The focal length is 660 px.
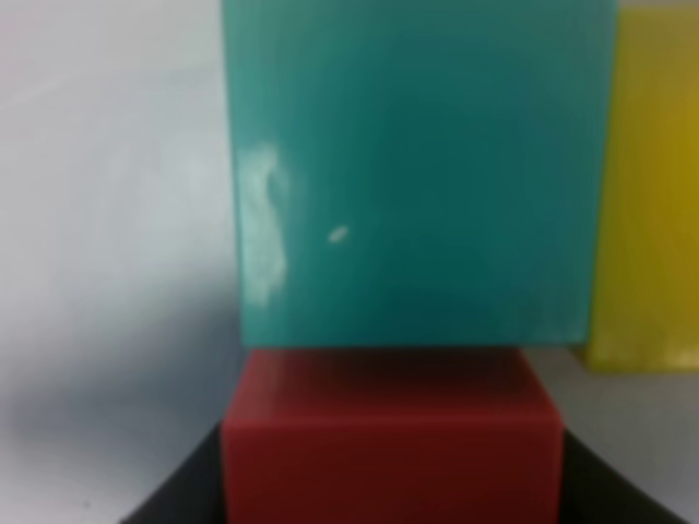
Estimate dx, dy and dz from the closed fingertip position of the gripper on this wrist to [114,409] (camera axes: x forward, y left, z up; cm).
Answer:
(0.2, 4.6, 0.3)

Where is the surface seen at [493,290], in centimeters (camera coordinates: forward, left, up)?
(8.0, -1.7, -0.3)

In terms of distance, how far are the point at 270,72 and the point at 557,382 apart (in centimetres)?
7.7

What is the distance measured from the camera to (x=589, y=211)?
7.8 centimetres

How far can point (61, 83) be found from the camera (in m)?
0.109

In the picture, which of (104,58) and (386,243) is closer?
(386,243)

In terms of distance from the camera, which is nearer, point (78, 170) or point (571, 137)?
point (571, 137)

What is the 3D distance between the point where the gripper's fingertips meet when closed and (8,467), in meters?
0.065

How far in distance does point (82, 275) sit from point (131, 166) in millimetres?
21

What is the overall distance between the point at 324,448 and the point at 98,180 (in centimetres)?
6.1

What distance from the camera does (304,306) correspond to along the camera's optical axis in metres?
0.081

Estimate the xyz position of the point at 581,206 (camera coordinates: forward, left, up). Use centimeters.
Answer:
(7.8, -2.7, 0.7)

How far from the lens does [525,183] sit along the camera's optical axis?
0.255ft

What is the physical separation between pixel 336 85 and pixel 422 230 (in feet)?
0.064

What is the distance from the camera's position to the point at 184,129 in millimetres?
110

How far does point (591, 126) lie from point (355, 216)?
29mm

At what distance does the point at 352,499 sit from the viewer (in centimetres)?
8.6

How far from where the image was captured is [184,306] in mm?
117

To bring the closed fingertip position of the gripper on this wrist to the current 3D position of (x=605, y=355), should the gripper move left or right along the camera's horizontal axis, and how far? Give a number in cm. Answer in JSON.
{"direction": "right", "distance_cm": 3.2}

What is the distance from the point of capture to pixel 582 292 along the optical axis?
3.15 inches

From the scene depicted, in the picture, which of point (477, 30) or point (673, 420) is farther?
point (673, 420)

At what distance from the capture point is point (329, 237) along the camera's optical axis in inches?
3.12

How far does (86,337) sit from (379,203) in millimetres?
67

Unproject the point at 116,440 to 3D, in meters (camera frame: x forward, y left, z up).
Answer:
(0.123, 0.043, -0.033)
